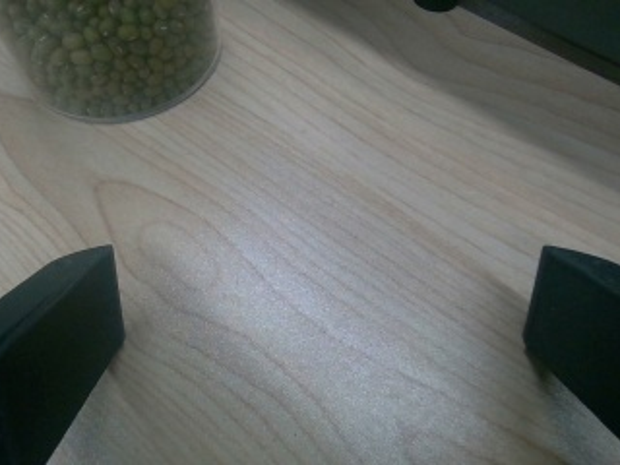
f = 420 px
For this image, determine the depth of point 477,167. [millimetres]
Approx. 106 millimetres
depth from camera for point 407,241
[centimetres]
Approx. 9.6 centimetres
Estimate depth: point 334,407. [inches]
Approx. 3.1 inches
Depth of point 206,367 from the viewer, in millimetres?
Approx. 80 millimetres
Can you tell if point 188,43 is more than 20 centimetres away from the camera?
No
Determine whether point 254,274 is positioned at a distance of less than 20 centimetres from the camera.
Yes
